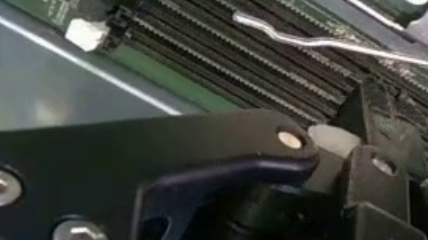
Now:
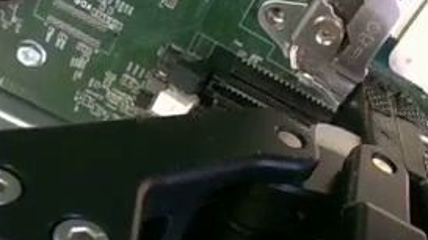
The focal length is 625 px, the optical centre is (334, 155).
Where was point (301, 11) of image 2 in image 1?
out of view
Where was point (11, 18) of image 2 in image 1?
out of view
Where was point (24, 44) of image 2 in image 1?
out of view
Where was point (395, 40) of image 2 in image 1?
out of view
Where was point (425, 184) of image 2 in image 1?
on the gripper
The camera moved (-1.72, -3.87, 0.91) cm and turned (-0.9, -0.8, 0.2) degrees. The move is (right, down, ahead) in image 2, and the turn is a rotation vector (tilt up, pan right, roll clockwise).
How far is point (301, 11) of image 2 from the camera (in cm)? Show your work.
Same point in image 1: out of view, so can't triangulate
Depth ≈ 15.8 cm
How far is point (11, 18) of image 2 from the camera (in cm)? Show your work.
Same point in image 1: out of view, so can't triangulate
Depth ≈ 16.5 cm
